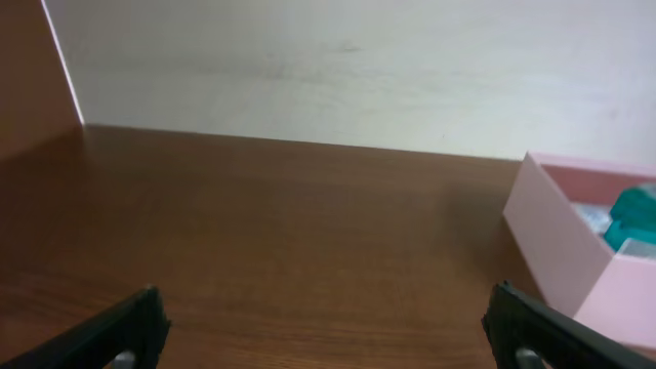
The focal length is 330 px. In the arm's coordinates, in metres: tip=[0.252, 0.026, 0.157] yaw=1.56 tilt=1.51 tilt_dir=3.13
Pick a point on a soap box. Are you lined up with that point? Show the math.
Soap box: at (596, 282)
Spot straight below the gripper: below the picture
Offset right in the picture ~ 0.218 m
Offset up in the picture ~ 0.122 m
Picture right, in the arm's axes = (cos(yaw), sin(yaw)) = (cos(1.56), sin(1.56)) = (0.011, 1.000)
Picture up, in the arm's axes = (-sin(yaw), cos(yaw)) = (-1.000, 0.011)
Move = offset right * picture right + offset up * picture up = 0.218 * (0.011, 1.000) + 0.122 * (-1.000, 0.011) = (-0.120, 0.219) m
Target = tip + move = (0.252, 0.026) + (-0.120, 0.219) = (0.132, 0.245) m
Distance to move = sqrt((-0.120)**2 + 0.219**2) = 0.250 m
Lined up (within 0.02 m)? 0.250 >= 0.02, so no
